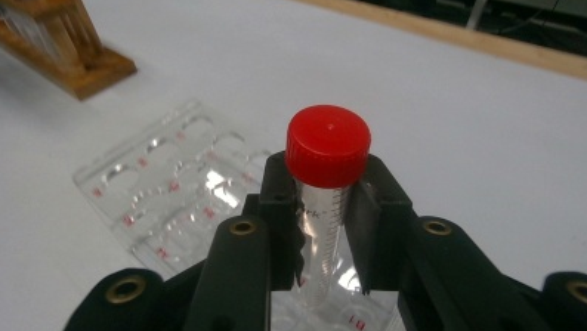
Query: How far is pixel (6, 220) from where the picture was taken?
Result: 21.8 centimetres
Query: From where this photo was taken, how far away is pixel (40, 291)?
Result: 18.6 centimetres
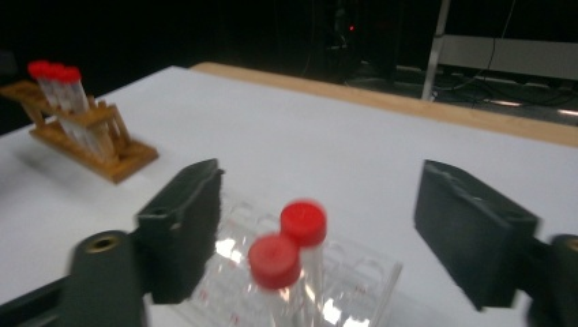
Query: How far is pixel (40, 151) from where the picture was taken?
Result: 44.0 centimetres
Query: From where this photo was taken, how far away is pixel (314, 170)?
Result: 35.7 centimetres
